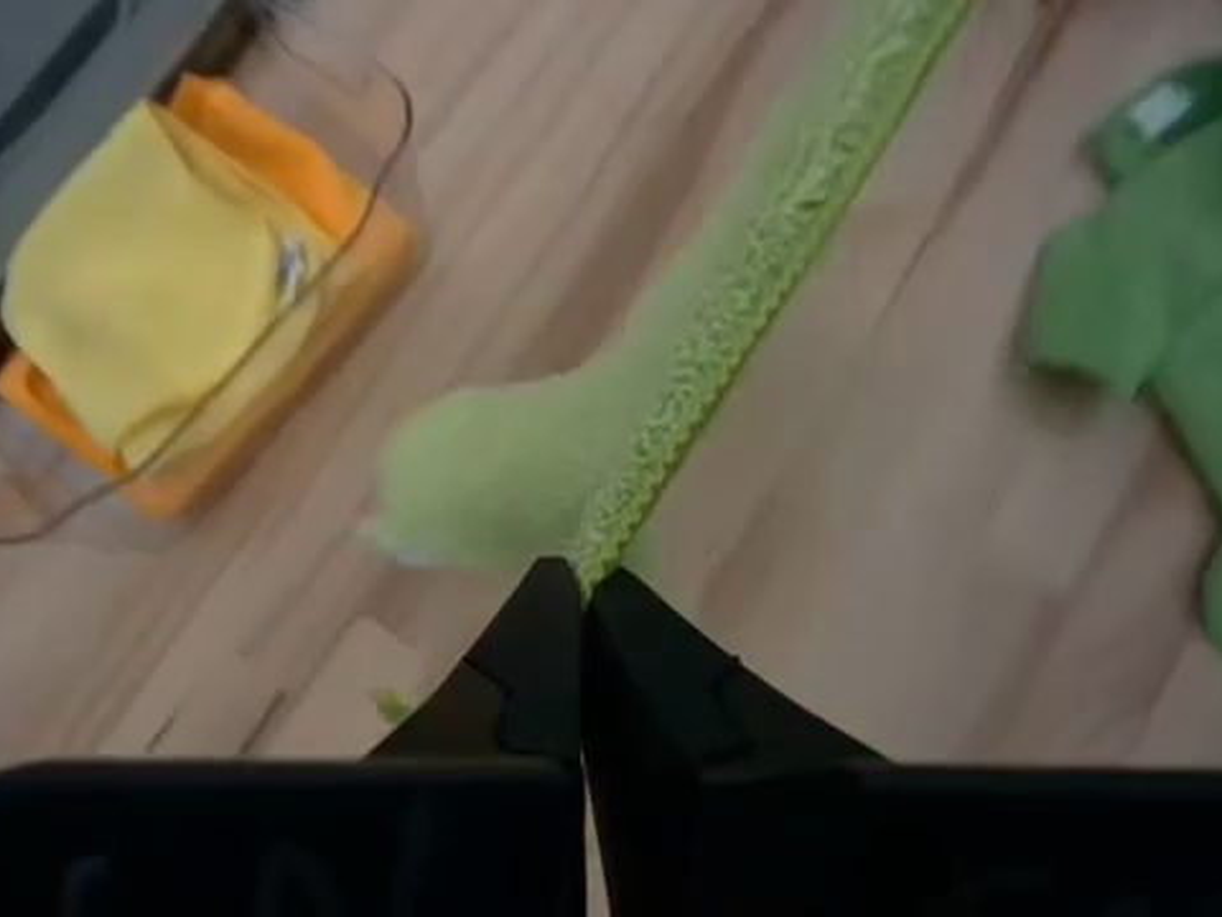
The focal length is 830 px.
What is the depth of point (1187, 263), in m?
0.362
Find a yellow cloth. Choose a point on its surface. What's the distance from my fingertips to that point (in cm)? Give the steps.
Where the fingertips would meet: pixel (581, 610), depth ≈ 11.0 cm
Yellow cloth: pixel (169, 253), depth ≈ 39.7 cm
Forward = object depth - fingertip depth = 39.7 - 11.0 = 28.7 cm
Right of the fingertips ≈ -17.3 cm
Down from the fingertips ≈ -12.2 cm
Straight-line distance = √(forward² + right² + down²) = √(28.7² + (-17.3)² + (-12.2)²) = 35.7 cm
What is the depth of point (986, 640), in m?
0.367
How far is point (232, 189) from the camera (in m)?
0.405
